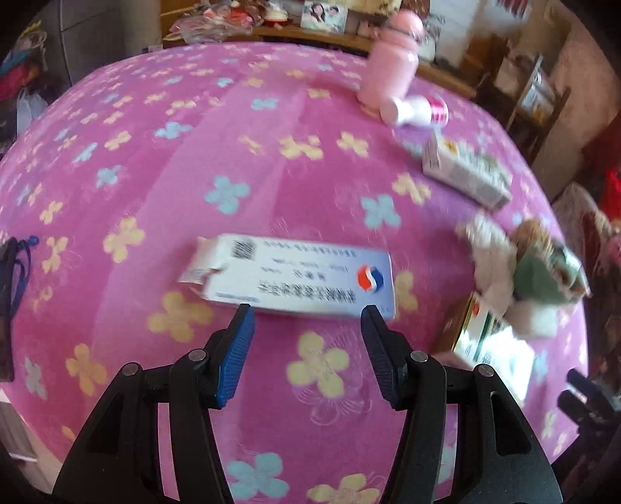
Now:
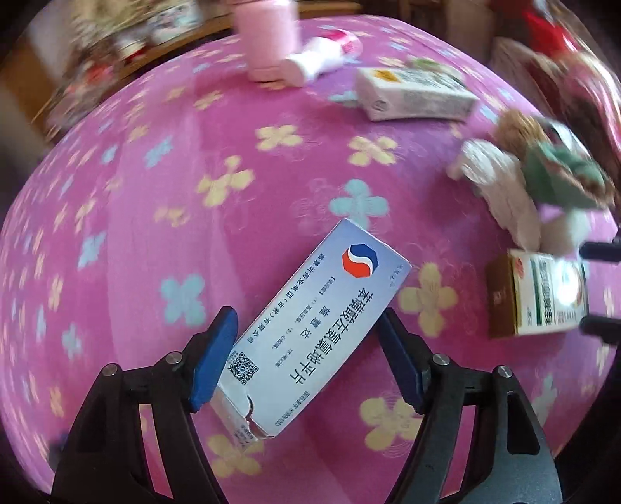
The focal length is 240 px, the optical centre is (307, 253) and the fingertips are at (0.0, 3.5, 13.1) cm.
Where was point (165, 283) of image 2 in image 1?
[221, 177]
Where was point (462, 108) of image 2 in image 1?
[495, 201]
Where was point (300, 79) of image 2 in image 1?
[391, 119]
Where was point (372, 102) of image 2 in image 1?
[430, 160]
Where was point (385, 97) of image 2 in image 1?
[440, 160]
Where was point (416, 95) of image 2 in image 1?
[463, 170]
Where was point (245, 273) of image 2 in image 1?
[282, 202]
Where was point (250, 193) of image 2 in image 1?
[314, 164]
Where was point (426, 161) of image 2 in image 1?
[445, 217]
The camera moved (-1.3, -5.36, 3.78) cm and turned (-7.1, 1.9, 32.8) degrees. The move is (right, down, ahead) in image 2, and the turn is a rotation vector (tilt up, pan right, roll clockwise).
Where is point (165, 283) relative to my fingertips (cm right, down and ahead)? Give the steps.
Match in image 1: (221, 177)
Lens distortion: too large to triangulate
Depth by eye ≈ 14.0 cm
Right of the camera ≈ -9.6 cm
Down from the camera ≈ 2.0 cm
Offset = (right, down, depth) - fingertips = (-9.6, 2.0, 14.0) - (0.0, 3.5, 13.1) = (-9.6, -1.5, 0.9) cm
Is that point where the fingertips would close? no
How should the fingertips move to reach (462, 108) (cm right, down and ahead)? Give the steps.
Match in image 1: (495, 201)
Lens distortion: too large to triangulate
Depth by eye ≈ 16.4 cm
Right of the camera ≈ 15.1 cm
Down from the camera ≈ -14.2 cm
Offset = (right, down, depth) - fingertips = (15.1, -14.2, 16.4) - (0.0, 3.5, 13.1) = (15.1, -17.7, 3.3) cm
Is that point where the fingertips would close? no
